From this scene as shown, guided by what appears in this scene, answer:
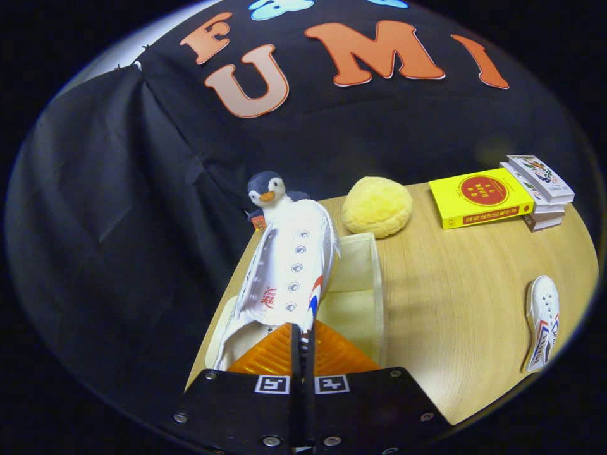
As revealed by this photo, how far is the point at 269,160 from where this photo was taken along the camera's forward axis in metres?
0.77

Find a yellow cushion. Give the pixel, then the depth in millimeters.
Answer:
[377,205], 414 millimeters

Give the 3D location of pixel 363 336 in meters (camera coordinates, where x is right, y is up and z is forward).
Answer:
(0.102, -0.211, 0.296)

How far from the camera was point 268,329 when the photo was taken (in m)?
0.14

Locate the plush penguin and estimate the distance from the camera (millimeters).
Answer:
[270, 193], 490 millimeters

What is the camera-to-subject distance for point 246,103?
0.59 meters

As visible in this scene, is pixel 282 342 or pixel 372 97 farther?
pixel 372 97

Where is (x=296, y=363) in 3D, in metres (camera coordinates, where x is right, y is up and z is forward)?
(-0.003, -0.078, 0.083)

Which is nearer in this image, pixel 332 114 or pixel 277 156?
pixel 332 114

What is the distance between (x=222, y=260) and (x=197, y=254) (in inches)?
4.89

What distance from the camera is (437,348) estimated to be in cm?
22.1

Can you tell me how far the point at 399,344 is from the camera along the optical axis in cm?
26.1

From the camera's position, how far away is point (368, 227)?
1.415 ft

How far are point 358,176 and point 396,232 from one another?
13.26 inches

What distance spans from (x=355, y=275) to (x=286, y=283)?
0.21 metres

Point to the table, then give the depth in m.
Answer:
(448,316), 0.259 m

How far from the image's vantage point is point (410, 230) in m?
0.45

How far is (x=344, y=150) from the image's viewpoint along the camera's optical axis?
645mm

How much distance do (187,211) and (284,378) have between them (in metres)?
0.90

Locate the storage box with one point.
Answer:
(375, 278)

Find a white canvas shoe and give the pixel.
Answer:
(286, 275)

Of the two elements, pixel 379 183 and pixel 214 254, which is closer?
pixel 379 183
